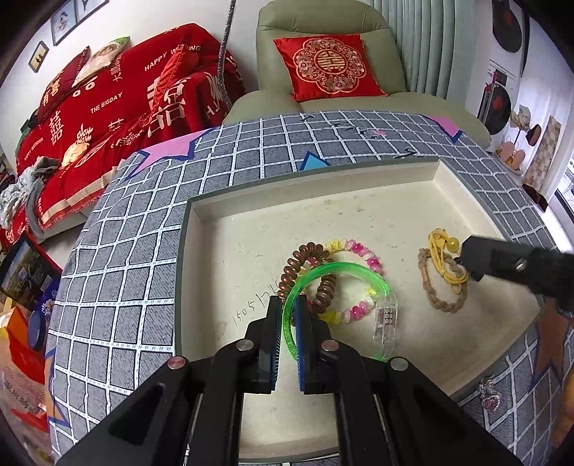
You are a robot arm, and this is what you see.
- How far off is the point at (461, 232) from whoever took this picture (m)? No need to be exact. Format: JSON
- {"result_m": 0.18}
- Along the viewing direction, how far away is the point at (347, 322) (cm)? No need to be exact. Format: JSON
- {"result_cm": 14}
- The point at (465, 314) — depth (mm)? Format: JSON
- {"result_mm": 132}
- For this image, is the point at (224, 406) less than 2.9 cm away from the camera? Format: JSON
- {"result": false}
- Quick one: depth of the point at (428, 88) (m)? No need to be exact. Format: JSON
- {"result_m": 0.75}
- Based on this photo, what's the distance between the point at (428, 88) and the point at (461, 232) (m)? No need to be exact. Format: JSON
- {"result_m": 1.12}
